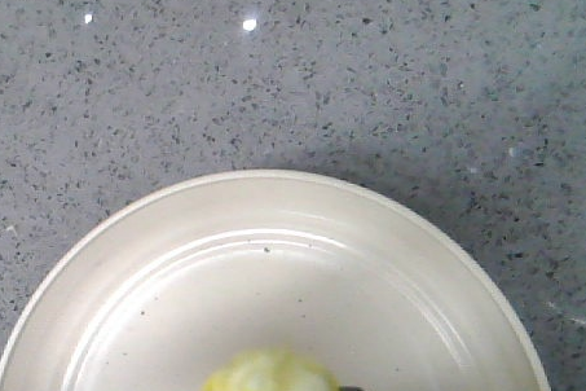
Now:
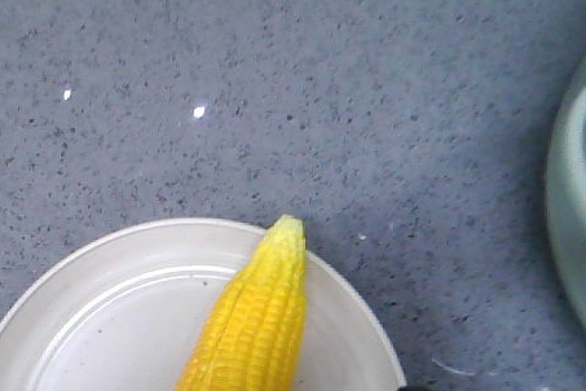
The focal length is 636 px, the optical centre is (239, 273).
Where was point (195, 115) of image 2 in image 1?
[245, 30]
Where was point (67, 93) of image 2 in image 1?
[88, 17]
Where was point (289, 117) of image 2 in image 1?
[365, 20]
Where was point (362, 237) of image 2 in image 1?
[473, 170]
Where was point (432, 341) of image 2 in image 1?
[575, 301]
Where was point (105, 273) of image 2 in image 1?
[146, 238]
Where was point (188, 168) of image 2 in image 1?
[239, 98]
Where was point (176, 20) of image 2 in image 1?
out of view
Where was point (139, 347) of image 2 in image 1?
[193, 326]
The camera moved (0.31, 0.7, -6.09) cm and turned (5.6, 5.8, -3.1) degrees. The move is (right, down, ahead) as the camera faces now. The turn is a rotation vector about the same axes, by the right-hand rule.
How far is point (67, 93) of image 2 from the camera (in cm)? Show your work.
Match in image 1: (88, 17)
Lens distortion: small
Without the rotation = (88, 17) rotated by (-5.6, -5.8, 3.1) degrees = (37, 71)
Disparity in x = 37 - 67 = -30 px
Pixels from centre = 37 - 239 = -202 px
Depth = (focal length × move right - pixels from centre × move ahead) / disparity = (636 × 0.31 - (-202) × (-6.09)) / (-30) = (197.16 - 1230.18) / (-30) = -1033.02 / (-30) = 34.4 cm
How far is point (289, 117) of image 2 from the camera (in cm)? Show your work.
Match in image 1: (365, 20)
Lens distortion: small
Without the rotation = (365, 20) rotated by (-5.6, -5.8, 3.1) degrees = (307, 98)
Disparity in y = 98 - 117 = -19 px
Pixels from centre = 98 - 273 = -175 px
Depth = (focal length × move down - pixels from centre × move ahead) / disparity = (636 × 0.7 - (-175) × (-6.09)) / (-19) = (445.2 - 1065.75) / (-19) = -620.55 / (-19) = 32.7 cm
